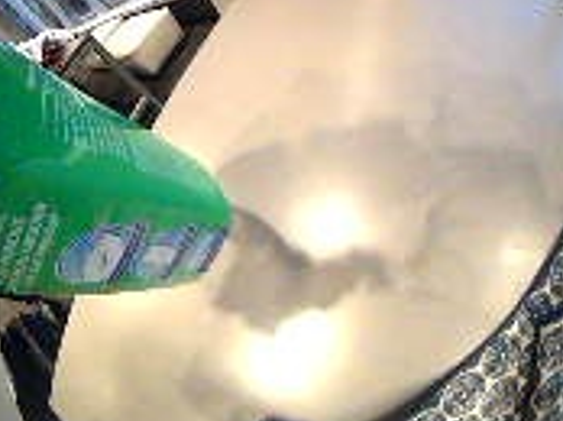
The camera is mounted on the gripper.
Prompt: Could you figure out which of the spot at pixel 341,24 and the spot at pixel 111,85 is farther away?
Options: the spot at pixel 111,85 | the spot at pixel 341,24
Response: the spot at pixel 111,85

Prompt: camera to the spot at pixel 347,92 longer than camera to the spot at pixel 234,11?
Options: No | Yes
Response: No

Prompt: From the camera, how far is the spot at pixel 286,157?
Options: 4.6 in | 10.0 in | 2.2 in | 21.5 in
Response: 10.0 in

Prompt: I'd like the distance from the camera to the spot at pixel 169,46.
Options: 73.8 in | 106.0 in | 51.4 in
Response: 51.4 in

